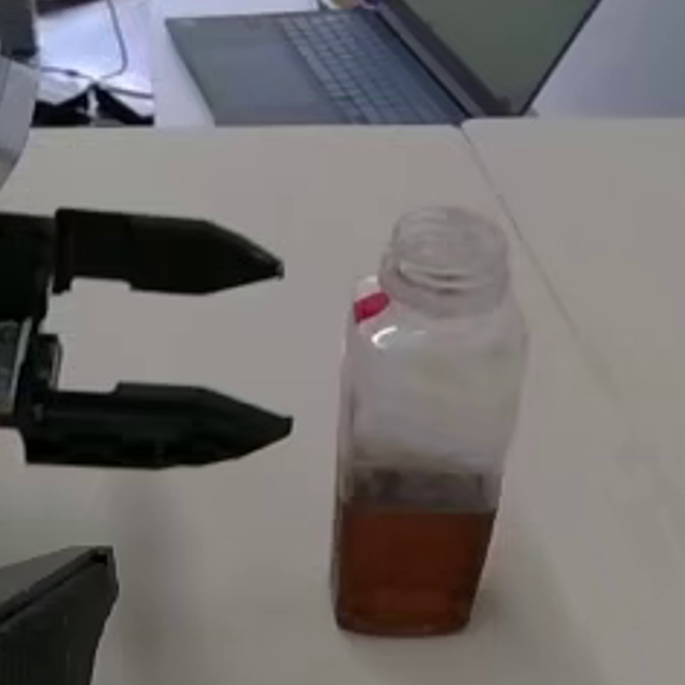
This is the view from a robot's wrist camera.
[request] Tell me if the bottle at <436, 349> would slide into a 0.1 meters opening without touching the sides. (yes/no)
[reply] yes
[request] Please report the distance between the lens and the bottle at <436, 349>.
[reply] ~0.338 meters
